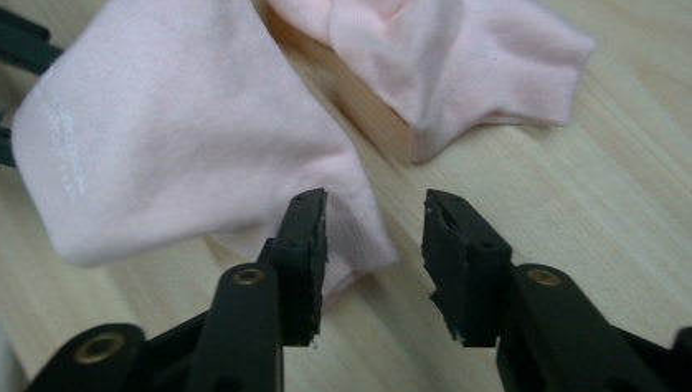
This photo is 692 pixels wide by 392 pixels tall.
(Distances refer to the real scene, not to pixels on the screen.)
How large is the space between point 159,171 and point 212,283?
56 millimetres

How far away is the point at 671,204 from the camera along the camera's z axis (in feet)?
0.399

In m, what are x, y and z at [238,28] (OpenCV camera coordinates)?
(-0.024, -0.038, 0.081)

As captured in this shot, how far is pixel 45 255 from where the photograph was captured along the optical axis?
136 millimetres

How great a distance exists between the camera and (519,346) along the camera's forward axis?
0.215 feet

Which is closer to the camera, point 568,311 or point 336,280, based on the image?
point 568,311

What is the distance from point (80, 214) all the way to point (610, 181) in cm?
16.1

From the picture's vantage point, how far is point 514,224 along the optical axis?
12.4cm

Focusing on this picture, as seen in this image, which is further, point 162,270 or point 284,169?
point 162,270

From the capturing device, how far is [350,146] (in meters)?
0.099

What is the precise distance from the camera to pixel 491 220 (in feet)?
0.411

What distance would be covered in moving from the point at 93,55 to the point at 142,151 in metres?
0.022

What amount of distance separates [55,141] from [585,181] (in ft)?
0.525

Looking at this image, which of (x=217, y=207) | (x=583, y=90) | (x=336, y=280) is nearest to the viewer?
(x=217, y=207)

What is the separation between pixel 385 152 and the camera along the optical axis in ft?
0.436

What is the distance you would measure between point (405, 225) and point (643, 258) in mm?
79

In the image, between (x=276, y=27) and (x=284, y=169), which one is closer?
(x=284, y=169)

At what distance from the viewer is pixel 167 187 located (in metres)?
0.090

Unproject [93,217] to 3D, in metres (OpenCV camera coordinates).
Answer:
(-0.060, 0.005, 0.085)

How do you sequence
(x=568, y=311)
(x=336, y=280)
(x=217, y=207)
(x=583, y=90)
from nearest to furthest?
(x=568, y=311)
(x=217, y=207)
(x=336, y=280)
(x=583, y=90)

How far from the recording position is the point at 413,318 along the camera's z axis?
12.1cm

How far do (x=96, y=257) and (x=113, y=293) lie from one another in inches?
2.17

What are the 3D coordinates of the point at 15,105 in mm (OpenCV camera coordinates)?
(-139, -38, 149)
